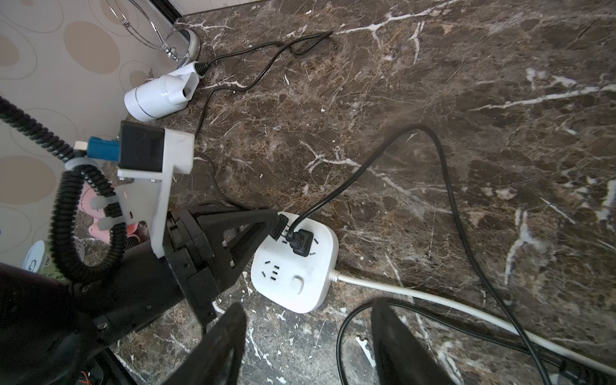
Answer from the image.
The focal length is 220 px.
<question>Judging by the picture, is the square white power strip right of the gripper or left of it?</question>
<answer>left</answer>
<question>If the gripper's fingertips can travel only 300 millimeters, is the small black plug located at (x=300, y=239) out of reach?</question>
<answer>No.</answer>
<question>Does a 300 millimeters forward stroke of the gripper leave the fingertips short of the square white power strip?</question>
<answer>No.</answer>
